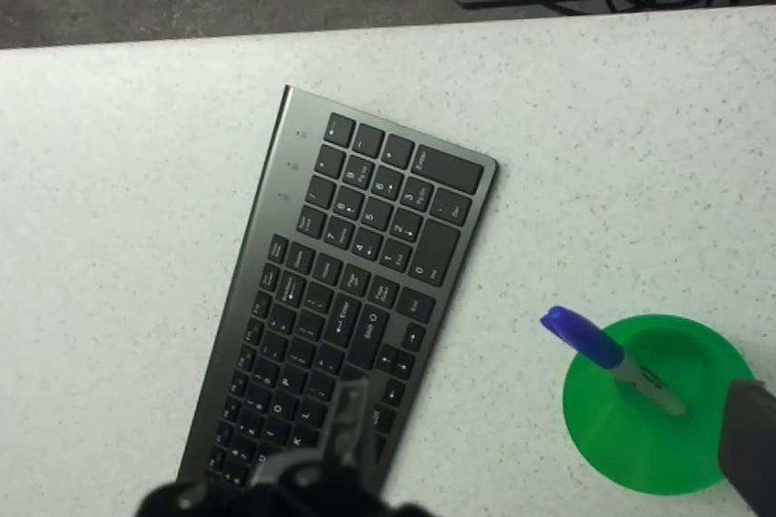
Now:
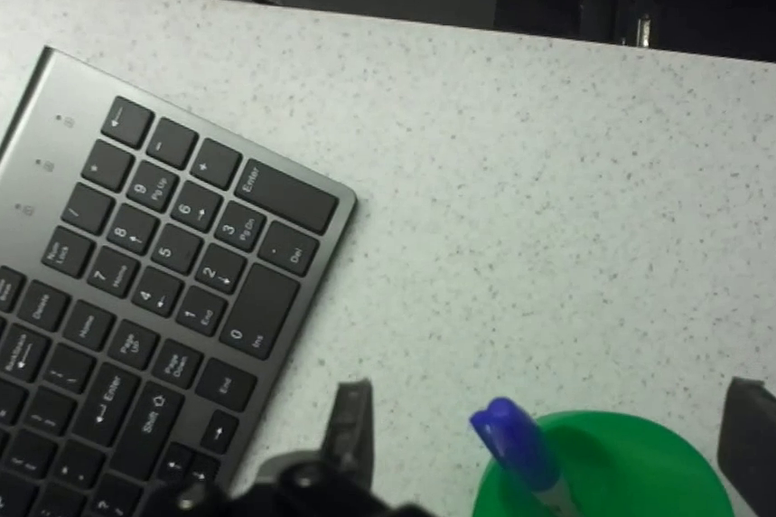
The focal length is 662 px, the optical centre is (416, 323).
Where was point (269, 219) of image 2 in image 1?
[436, 187]
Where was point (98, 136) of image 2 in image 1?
[322, 142]
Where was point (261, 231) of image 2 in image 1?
[431, 196]
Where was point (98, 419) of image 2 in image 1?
[337, 330]
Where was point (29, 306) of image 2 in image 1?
[292, 259]
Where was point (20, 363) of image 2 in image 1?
[290, 296]
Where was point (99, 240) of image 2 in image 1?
[329, 212]
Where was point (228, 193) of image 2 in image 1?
[407, 172]
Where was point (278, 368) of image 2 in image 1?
[449, 292]
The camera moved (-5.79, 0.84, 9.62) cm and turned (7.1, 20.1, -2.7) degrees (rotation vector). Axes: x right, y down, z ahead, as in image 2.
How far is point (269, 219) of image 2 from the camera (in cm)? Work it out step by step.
Same point in image 1: (436, 187)
Lens distortion: small
With the camera's turn undone = (436, 187) rotated by (-7.1, -20.1, 2.7) degrees = (203, 262)
Parallax in x = 203 - 269 = -66 px
Pixels from centre = 203 - 416 = -213 px
Depth = (focal length * move right - pixels from centre * move ahead) / parallax = (662 * (-5.79) - (-213) * 9.62) / (-66) = (-3832.98 - (-2049.06)) / (-66) = -1783.92 / (-66) = 27.0 cm
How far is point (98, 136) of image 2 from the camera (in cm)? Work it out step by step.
Same point in image 1: (322, 142)
Lens distortion: small
With the camera's turn undone = (322, 142) rotated by (-7.1, -20.1, 2.7) degrees = (76, 202)
Parallax in y = 202 - 136 = 66 px
Pixels from centre = 202 - 323 = -121 px
Depth = (focal length * move down - pixels from centre * move ahead) / parallax = (662 * 0.84 - (-121) * 9.62) / 66 = (556.08 - (-1164.02)) / 66 = 1720.1 / 66 = 26.1 cm
